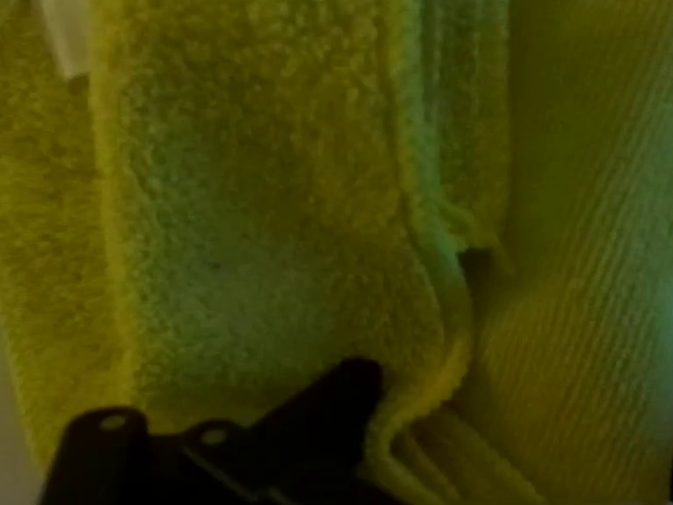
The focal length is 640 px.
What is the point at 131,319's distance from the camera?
131mm

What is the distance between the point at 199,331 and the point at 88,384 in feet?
0.132

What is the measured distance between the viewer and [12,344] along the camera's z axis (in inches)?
5.97

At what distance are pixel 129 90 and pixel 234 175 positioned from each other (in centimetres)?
2.4

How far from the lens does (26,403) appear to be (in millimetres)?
155

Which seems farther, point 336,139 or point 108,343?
point 108,343

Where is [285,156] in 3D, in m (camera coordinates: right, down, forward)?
(-0.009, -0.018, 0.120)

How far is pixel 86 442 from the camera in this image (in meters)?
0.107

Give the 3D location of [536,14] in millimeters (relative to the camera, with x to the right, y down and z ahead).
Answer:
(35, -42, 113)

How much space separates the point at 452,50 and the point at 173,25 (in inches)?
1.89

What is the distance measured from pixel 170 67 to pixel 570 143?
0.234 ft

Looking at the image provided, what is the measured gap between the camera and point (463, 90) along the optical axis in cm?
11.6

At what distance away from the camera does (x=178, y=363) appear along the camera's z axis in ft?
0.436

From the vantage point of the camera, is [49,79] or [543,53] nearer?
[543,53]

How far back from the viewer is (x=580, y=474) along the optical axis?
12.2cm

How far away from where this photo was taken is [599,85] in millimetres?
109

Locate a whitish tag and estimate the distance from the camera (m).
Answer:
[61, 22], 0.128 m
